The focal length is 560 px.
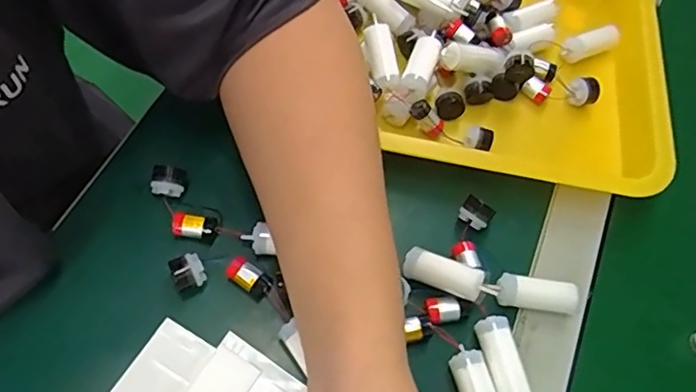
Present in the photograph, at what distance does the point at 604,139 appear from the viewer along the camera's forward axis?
432 mm

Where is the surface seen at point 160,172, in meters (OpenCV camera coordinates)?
(-0.123, -0.015, 0.370)

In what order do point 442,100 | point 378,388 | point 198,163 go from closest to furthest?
point 378,388 → point 198,163 → point 442,100

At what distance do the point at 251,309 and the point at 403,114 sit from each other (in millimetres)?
180

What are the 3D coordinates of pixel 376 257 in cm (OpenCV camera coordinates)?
(1.4, 3.1, 28.5)

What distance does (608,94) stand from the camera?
44.9 cm

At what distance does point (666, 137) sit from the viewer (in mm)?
404

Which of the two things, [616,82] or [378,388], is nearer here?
[378,388]

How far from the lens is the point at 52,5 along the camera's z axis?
0.281 metres

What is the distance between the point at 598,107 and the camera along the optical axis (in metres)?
0.448

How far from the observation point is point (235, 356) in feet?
1.099

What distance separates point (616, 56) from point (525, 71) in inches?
4.01

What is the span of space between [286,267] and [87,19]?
170 mm

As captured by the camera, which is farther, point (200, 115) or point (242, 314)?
point (200, 115)

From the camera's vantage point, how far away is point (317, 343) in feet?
0.916

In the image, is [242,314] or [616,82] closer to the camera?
[242,314]

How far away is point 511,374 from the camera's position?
1.090ft

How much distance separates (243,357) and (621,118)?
0.329 meters

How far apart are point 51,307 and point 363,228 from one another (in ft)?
0.654

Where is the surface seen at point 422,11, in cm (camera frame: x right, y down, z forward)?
(6.0, -14.8, 45.2)

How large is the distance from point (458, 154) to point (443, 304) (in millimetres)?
105

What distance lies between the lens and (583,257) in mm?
426

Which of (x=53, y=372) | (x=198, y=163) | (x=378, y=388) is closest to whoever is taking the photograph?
(x=378, y=388)
